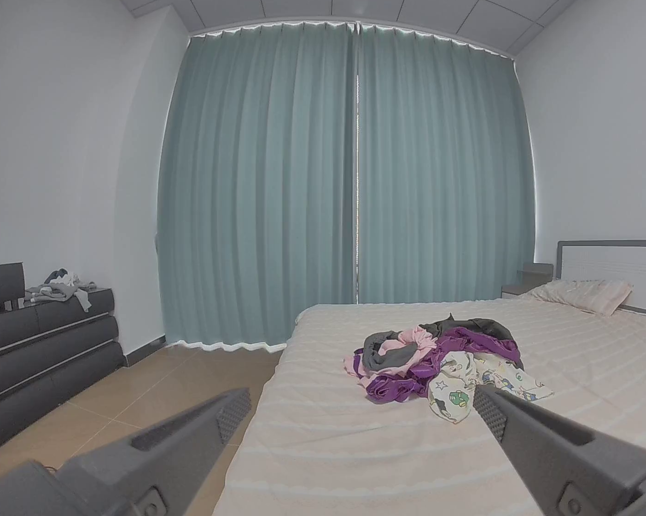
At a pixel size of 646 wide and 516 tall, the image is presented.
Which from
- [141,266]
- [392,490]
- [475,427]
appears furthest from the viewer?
[141,266]

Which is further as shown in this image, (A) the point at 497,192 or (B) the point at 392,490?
(A) the point at 497,192

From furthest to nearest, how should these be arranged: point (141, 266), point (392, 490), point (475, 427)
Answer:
point (141, 266) → point (475, 427) → point (392, 490)

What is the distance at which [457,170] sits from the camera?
67.03 inches

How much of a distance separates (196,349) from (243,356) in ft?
1.559

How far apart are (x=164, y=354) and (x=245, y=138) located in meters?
1.827

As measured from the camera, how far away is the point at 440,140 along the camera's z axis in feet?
5.578

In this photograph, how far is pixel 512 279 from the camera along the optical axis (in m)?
1.750

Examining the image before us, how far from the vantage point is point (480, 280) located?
1719 mm

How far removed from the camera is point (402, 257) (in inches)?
68.43

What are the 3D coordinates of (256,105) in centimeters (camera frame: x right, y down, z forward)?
(-56.7, -122.6, 175.0)

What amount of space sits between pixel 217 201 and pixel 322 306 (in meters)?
1.145

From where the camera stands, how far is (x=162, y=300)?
1.828 m

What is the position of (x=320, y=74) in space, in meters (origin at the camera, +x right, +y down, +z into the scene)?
(-0.066, -1.521, 1.722)

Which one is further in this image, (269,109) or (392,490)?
(269,109)

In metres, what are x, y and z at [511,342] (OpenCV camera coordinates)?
(0.493, 0.222, 0.486)

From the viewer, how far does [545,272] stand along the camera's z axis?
1.483 meters

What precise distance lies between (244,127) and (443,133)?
160.8 centimetres

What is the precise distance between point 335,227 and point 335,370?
1.237 m

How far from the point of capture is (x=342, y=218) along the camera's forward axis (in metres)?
1.730

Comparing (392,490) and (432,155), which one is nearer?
(392,490)

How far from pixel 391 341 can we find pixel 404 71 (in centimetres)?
222.2

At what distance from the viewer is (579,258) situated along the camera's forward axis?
1156 millimetres
